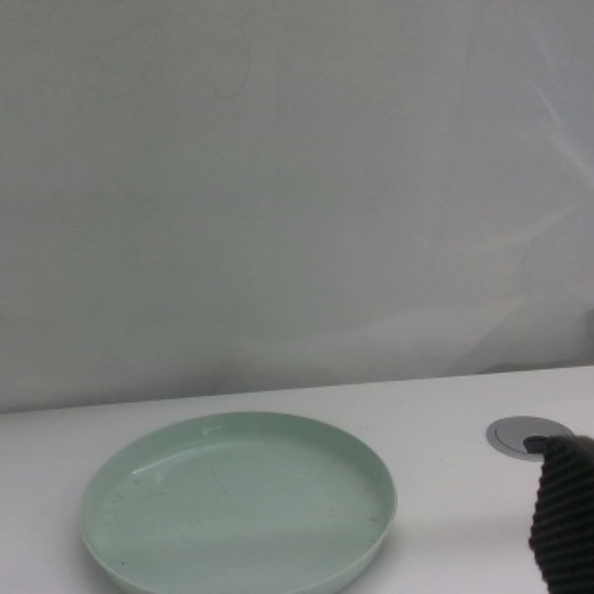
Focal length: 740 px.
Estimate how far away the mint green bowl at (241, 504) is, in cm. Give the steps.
Physical span: about 18.5 cm
Edges: (83, 503), (395, 503)
Apparent span = 395 - 83 = 312 px
Distance from the camera = focal length * physical span / apparent span = 740 * 18.5 / 312 = 43.9 cm
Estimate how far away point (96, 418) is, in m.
0.588
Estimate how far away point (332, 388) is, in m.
0.606
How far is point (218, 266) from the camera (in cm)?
59.5
